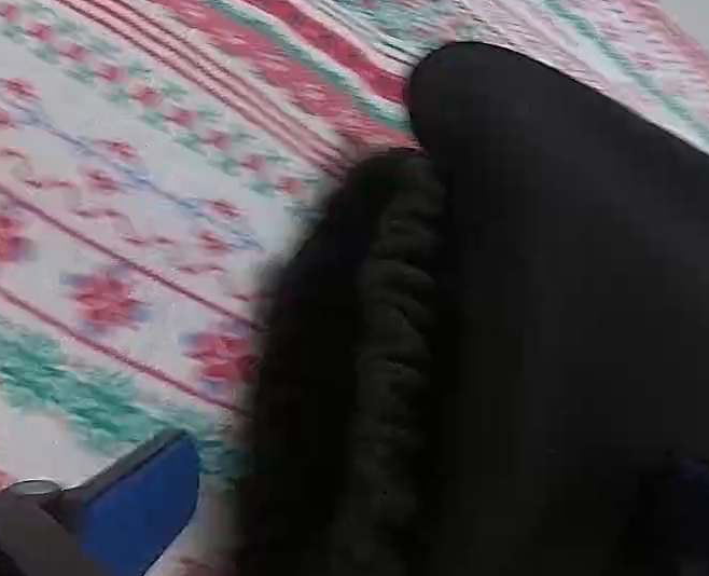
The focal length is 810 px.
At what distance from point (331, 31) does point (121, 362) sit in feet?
0.499

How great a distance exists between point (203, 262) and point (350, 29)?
4.91 inches

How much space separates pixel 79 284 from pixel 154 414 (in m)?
0.031

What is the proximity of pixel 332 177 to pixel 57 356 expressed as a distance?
3.95 inches

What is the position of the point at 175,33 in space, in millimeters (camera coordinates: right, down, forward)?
(-52, -71, 216)

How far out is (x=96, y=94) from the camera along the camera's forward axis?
0.614ft

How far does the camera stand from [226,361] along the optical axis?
6.73 inches

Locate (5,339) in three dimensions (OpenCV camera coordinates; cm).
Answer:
(-6.7, 1.0, 14.3)

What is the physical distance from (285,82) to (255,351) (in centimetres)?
9.4

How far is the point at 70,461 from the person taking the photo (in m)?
0.139

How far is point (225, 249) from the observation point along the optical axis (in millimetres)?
187

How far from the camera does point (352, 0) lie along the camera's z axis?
0.918 feet

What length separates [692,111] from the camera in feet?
1.442

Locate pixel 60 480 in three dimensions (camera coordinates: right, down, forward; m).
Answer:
(-0.054, 0.035, 0.136)

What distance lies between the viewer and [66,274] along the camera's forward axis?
0.159m

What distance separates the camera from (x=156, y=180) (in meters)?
0.185

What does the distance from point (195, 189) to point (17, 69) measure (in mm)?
54

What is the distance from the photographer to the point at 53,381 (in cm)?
14.5

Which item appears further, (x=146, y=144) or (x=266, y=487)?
(x=146, y=144)
